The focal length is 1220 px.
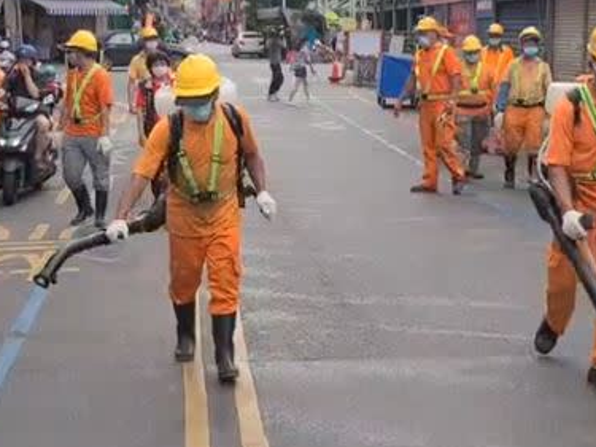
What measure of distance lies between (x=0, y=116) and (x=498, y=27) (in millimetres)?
7741

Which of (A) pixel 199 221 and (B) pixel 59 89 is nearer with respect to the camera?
(A) pixel 199 221

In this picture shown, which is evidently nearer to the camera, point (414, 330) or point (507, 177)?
point (414, 330)

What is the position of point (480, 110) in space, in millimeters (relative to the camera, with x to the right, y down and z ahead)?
(2181, -1349, 14659)

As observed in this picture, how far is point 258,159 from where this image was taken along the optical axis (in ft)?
21.5

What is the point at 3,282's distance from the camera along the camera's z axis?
9.10m

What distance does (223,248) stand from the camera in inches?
252

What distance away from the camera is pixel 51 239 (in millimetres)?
11011

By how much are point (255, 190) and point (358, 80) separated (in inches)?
1270

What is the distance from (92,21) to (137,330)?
5884 centimetres

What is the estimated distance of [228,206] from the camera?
648 cm

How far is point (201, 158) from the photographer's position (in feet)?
20.8

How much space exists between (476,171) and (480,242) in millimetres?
4460

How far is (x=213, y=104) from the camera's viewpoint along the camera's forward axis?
20.9ft

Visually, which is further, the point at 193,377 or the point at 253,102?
the point at 253,102

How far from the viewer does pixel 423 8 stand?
41.4 meters

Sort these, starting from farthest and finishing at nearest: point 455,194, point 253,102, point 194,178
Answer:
1. point 253,102
2. point 455,194
3. point 194,178

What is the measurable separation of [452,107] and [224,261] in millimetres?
7895

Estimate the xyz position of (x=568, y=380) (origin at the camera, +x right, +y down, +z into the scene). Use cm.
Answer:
(143, 84, 654)

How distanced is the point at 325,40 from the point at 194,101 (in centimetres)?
5600

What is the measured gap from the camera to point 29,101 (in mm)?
13773

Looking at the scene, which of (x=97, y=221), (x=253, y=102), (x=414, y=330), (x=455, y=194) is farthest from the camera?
(x=253, y=102)

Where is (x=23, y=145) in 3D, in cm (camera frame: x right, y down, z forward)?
(-295, -84, 1301)
